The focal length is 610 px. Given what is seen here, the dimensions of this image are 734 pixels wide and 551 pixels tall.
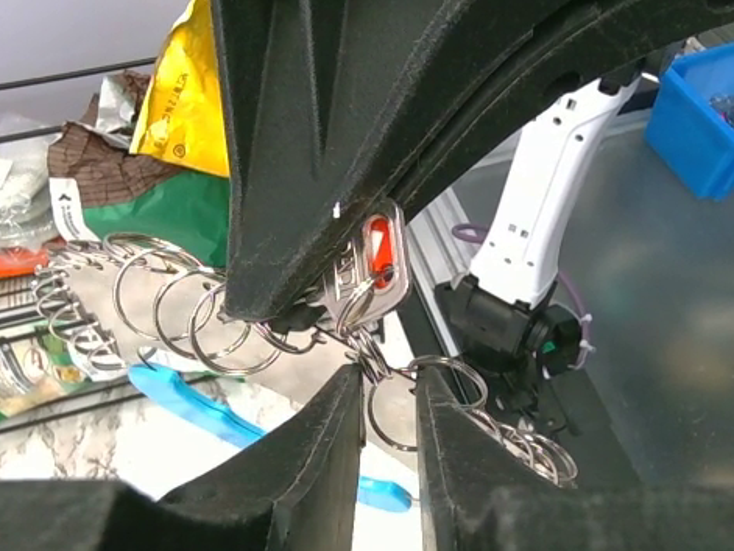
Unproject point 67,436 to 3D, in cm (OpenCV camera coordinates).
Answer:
(-29.0, 15.7, 60.6)

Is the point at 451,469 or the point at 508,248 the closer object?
the point at 451,469

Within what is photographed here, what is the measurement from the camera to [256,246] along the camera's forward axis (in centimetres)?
13.0

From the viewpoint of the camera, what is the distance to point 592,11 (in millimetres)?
108

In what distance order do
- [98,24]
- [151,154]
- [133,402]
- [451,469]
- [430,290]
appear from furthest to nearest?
1. [430,290]
2. [133,402]
3. [98,24]
4. [151,154]
5. [451,469]

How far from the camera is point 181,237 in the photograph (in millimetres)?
473

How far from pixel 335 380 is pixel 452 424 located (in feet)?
0.120

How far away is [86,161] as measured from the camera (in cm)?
43.4

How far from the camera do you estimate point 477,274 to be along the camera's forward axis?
50.6 centimetres

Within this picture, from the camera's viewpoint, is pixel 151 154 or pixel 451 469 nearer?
pixel 451 469

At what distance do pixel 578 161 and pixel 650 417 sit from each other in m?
0.316

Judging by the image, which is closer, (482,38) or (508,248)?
(482,38)

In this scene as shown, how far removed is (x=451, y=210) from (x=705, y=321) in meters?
0.320

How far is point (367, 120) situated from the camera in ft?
0.387

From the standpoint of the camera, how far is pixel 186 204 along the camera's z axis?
1.505 ft

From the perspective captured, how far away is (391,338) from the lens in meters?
0.656

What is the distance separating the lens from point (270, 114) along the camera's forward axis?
13.4 cm

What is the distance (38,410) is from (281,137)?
0.598 metres

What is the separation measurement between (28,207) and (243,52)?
1.465 feet

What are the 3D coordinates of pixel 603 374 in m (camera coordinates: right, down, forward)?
(0.247, 0.103, 0.616)

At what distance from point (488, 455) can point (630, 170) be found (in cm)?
79.0

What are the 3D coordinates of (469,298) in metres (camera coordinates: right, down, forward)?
(0.088, 0.019, 0.516)

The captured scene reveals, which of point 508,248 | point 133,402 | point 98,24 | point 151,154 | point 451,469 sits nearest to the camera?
point 451,469
